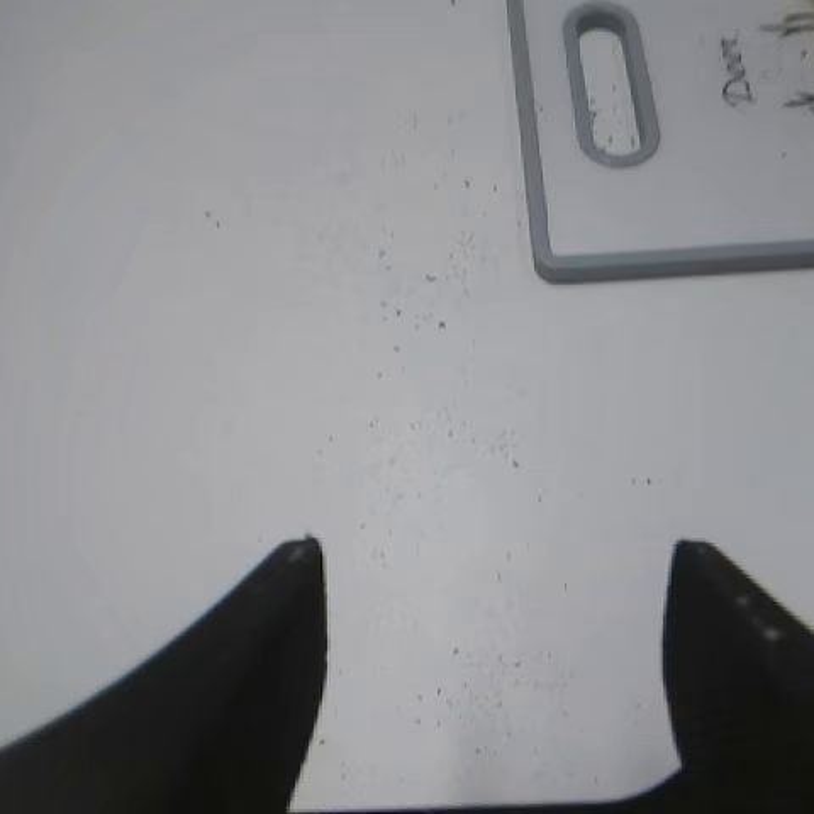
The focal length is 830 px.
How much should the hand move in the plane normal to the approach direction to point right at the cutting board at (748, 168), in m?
0.124 m to the right, then 0.028 m up.
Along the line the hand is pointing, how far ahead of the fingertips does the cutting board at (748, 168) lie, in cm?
Roughly 30.8 cm.
